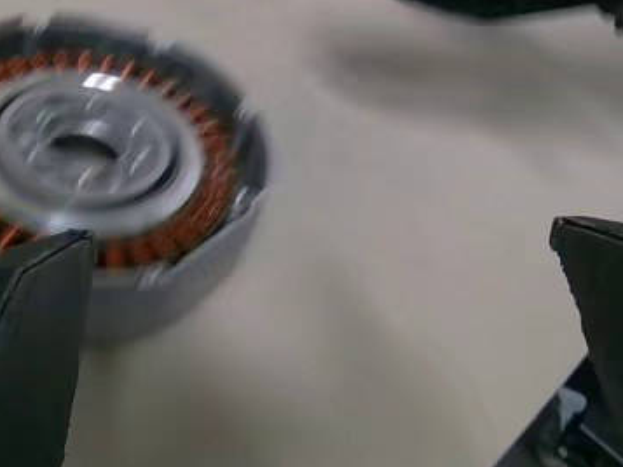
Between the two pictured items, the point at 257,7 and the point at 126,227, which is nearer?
the point at 126,227

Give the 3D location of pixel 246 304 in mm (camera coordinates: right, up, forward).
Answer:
(-16, -17, 173)

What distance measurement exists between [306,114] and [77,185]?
9.9 cm

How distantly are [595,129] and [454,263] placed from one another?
0.384ft

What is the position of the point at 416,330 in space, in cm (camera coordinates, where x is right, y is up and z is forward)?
(2.7, -2.5, 18.7)

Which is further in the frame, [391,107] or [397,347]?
[391,107]

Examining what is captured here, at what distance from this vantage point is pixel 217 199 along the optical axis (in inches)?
6.44

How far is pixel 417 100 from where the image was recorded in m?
0.257

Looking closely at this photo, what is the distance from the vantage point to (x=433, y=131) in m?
0.247

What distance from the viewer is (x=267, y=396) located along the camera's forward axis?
0.522 ft

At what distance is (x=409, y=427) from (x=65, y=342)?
10.0 cm

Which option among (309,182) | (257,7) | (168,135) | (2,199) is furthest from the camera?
(257,7)

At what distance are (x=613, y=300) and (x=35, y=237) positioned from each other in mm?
107

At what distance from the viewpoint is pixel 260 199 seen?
16.3 cm

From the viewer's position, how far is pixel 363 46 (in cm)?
27.0

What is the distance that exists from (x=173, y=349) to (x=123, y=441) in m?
0.024

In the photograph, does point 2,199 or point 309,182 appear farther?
point 309,182

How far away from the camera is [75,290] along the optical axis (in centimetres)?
9.3

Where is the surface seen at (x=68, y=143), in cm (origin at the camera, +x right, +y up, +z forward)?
(-5.7, 2.1, 15.7)

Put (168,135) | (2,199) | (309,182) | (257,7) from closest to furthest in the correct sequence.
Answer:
(2,199), (168,135), (309,182), (257,7)

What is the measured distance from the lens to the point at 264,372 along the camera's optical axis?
0.534ft

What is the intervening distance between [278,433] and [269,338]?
0.024 metres

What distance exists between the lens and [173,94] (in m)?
0.184
